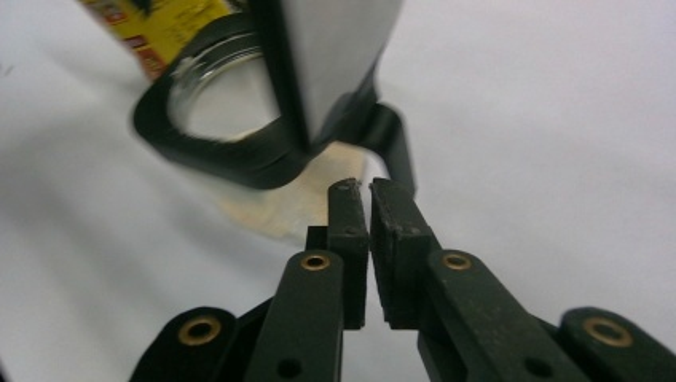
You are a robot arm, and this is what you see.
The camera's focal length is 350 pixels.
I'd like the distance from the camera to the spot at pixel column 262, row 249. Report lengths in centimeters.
18.6 centimeters from the camera.

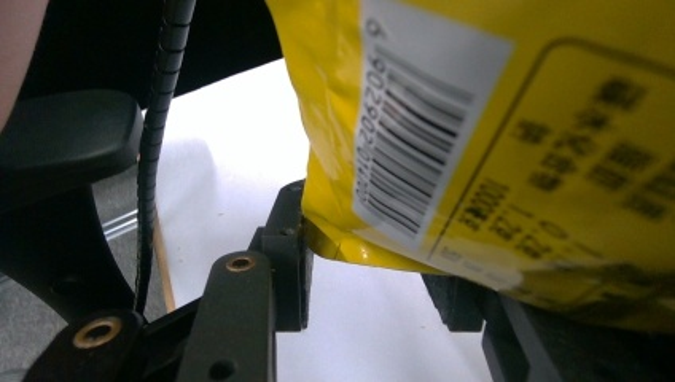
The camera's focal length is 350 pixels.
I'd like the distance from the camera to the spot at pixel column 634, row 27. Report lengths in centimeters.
3.0 centimeters from the camera.

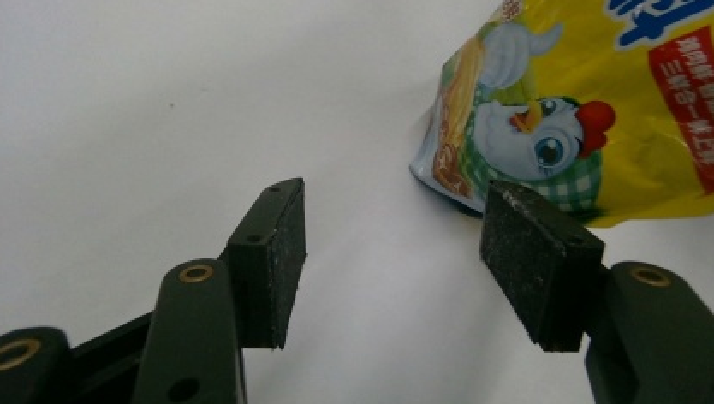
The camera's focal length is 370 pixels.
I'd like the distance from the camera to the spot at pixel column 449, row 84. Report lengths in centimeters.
17.8 centimeters from the camera.

